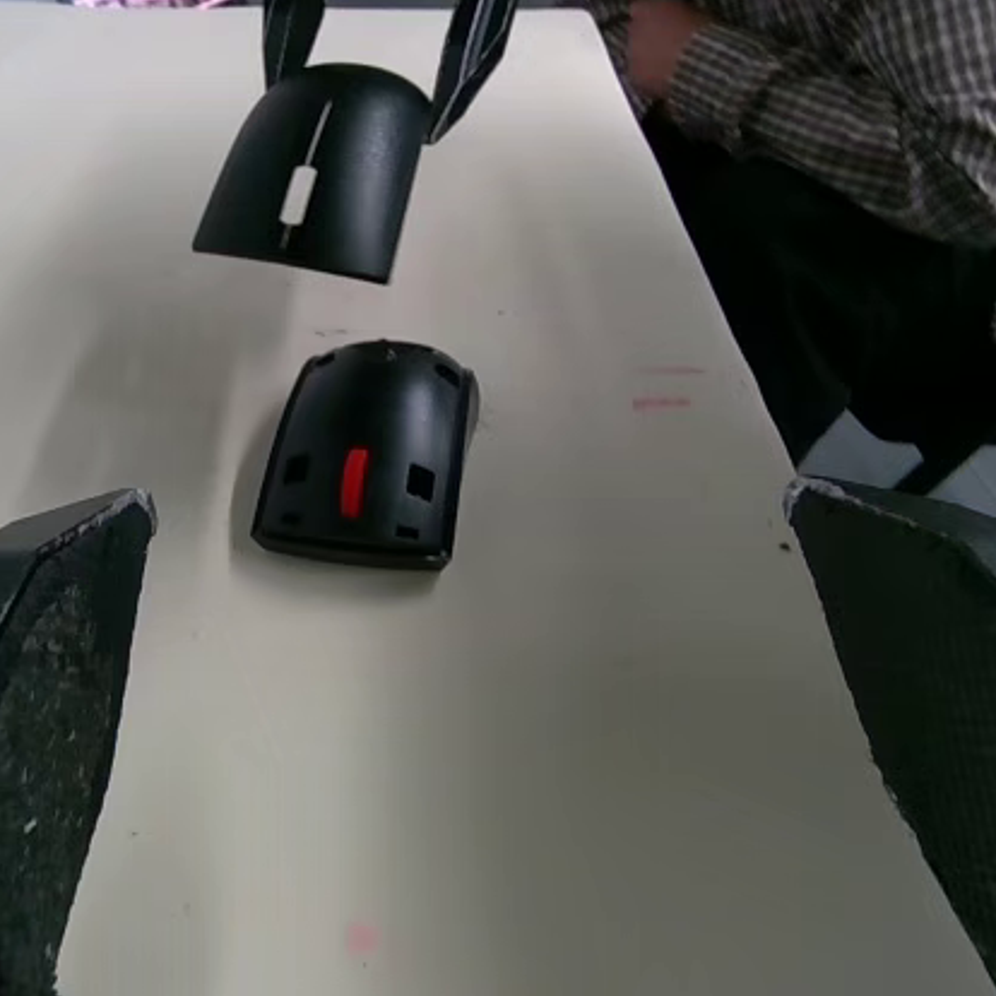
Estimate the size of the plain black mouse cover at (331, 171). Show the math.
True size ~ 5.1 cm
Edge pixels: (234, 146), (409, 192)
Size in the image = sqrt((409 - 234)**2 + (192 - 146)**2) = 181 px
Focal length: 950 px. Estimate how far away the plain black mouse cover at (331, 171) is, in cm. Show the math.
Depth = focal length * true size / size in the image = 950 * 5.1 / 181 = 26.8 cm
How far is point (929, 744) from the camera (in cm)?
7.8
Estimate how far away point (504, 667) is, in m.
0.244
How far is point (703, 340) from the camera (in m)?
0.361
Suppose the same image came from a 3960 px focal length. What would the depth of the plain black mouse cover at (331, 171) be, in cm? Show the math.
Depth = focal length * true size / size in the image = 3960 * 5.1 / 181 = 111.6 cm
